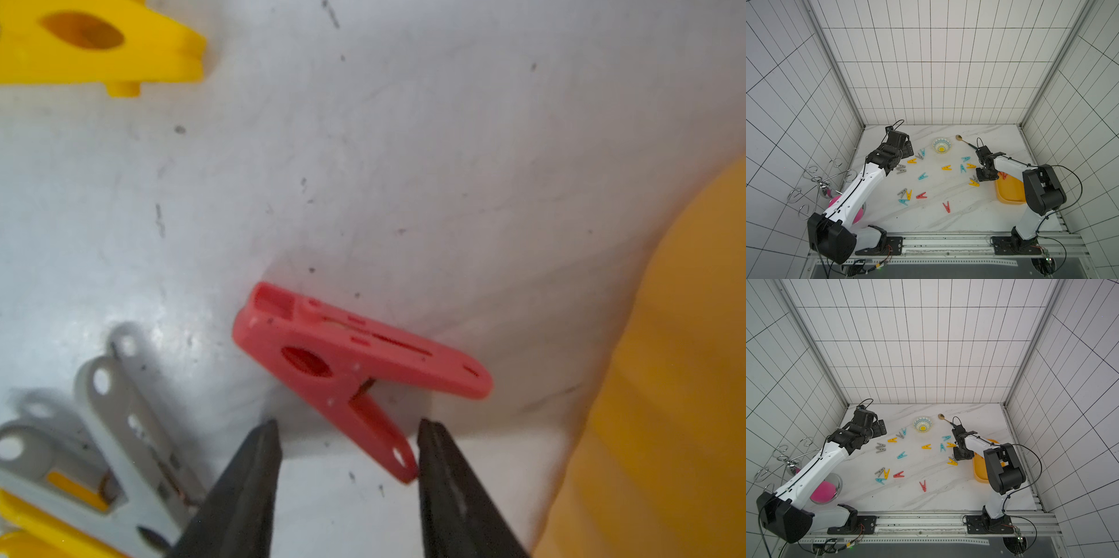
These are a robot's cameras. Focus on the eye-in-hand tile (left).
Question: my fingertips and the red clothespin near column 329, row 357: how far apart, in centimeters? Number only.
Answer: 3.2

